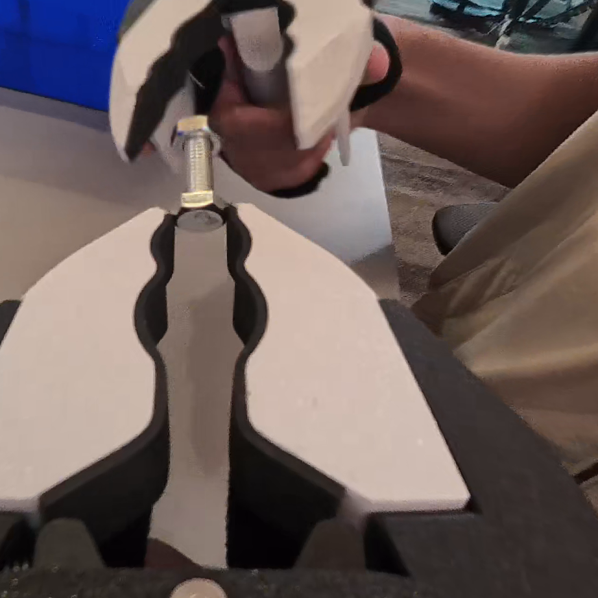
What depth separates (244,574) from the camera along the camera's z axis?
0.055 metres

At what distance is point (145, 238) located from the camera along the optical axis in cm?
10.7

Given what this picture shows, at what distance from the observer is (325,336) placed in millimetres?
90

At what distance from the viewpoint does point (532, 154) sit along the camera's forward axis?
15.59 inches

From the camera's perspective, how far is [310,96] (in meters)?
0.145

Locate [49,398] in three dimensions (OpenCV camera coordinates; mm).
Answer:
(-36, 14, 72)

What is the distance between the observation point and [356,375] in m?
0.084

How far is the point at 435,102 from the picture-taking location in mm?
360

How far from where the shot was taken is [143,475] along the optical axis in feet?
0.232

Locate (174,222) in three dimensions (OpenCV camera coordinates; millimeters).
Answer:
(-32, -20, 128)

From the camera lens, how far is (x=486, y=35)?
3341 mm
